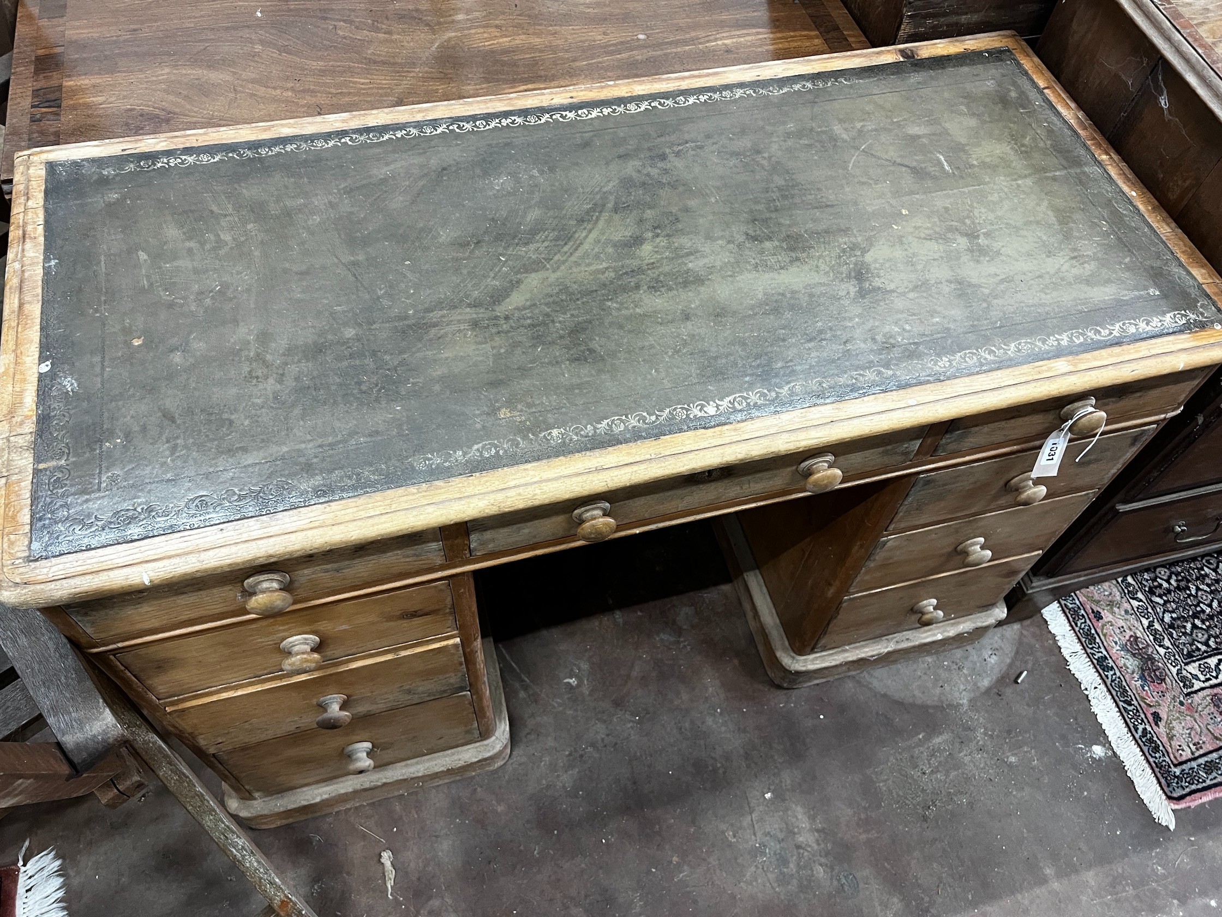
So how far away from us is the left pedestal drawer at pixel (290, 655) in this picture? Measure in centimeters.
114.5 centimetres
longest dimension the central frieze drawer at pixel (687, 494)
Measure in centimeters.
44.6 centimetres
